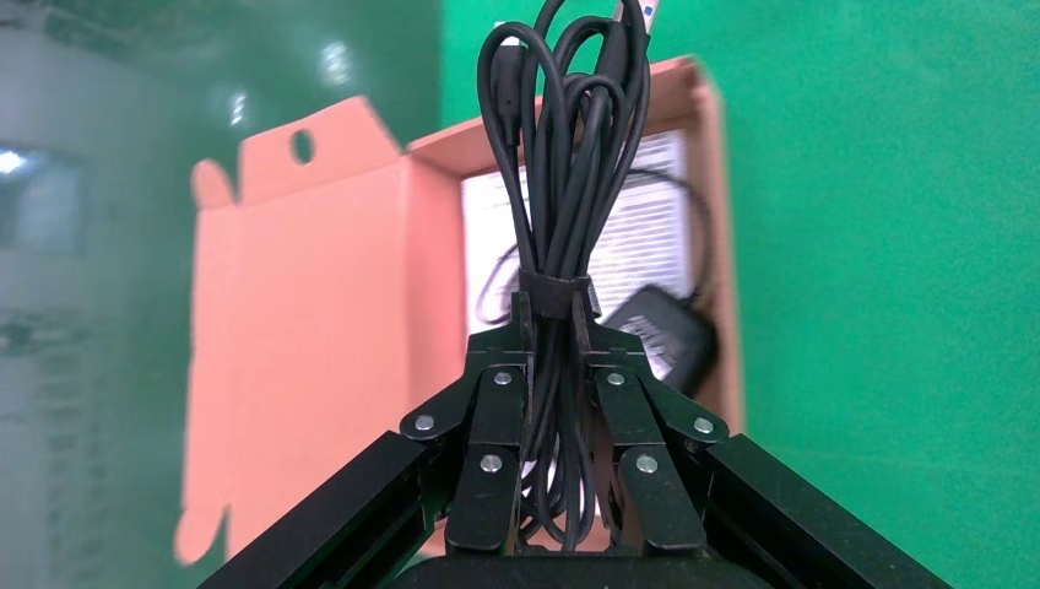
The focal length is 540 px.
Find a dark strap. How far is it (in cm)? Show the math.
Position in the image: (551, 291)
Edges: (557, 318), (561, 278)
Span in pixels = √((561 - 557)² + (318 - 278)²) = 40 px
Physical span ≈ 1.2 cm
Distance = focal length × physical span / span in pixels = 540 × 1.2 / 40 = 16.2 cm
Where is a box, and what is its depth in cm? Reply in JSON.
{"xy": [330, 288], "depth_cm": 36.8}
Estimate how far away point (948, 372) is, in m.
0.211
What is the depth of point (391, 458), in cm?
9.8
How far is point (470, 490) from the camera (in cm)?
8.9
